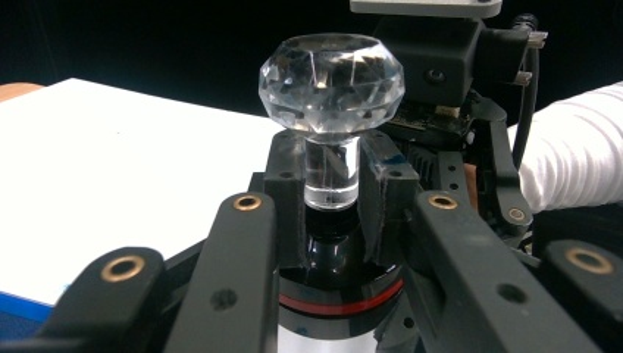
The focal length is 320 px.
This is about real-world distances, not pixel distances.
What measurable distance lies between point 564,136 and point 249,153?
30.8cm

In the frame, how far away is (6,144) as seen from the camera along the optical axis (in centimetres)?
32.6

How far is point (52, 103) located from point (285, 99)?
1.581ft

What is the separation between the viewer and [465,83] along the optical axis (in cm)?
13.3

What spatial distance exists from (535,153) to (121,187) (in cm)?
35.8

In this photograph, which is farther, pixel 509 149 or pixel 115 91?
pixel 115 91

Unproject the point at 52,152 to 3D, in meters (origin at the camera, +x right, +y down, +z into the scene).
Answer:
(-0.269, -0.026, 0.328)

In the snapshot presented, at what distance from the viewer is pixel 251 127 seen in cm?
44.6

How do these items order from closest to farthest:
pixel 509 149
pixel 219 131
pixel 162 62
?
pixel 509 149 < pixel 219 131 < pixel 162 62

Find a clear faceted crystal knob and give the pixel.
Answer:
(331,80)

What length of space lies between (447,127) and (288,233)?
0.098 metres

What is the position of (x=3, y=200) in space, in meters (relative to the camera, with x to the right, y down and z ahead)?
(-0.254, 0.020, 0.261)

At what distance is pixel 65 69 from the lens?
1.183 metres

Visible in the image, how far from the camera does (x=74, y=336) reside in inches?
1.76

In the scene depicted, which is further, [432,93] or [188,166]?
[188,166]

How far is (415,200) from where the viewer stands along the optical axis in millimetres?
78

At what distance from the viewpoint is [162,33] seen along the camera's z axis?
1.030 meters

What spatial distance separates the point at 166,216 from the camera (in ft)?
0.897
